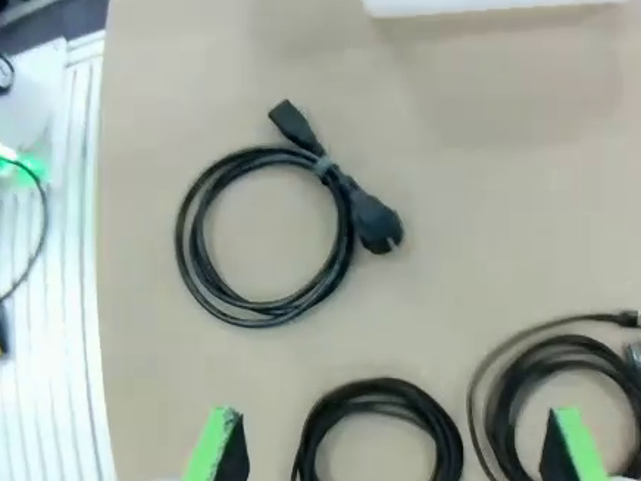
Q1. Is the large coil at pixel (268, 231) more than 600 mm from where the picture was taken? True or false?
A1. false

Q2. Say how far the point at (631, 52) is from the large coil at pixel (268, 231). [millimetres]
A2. ~406 mm

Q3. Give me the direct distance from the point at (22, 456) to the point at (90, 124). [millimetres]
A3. ~453 mm

